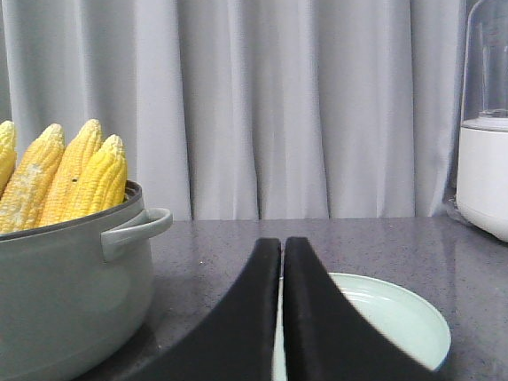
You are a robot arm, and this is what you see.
1. How much approach distance remains between the fingertips and the pot @ (77,276)? Round it.
About 7 inches, forward only.
2. Measure how far the corn @ (30,180) is from the gripper's fingertips. Round it.
17 inches from the fingertips.
3. How much do I need to move up or down, in my own frame, to center the gripper on the pot @ (77,276)? Round it.
It's 5 inches down.
4. Give the lateral move that would center the gripper on the pot @ (77,276). Round it.
Close to 6 inches to the left.
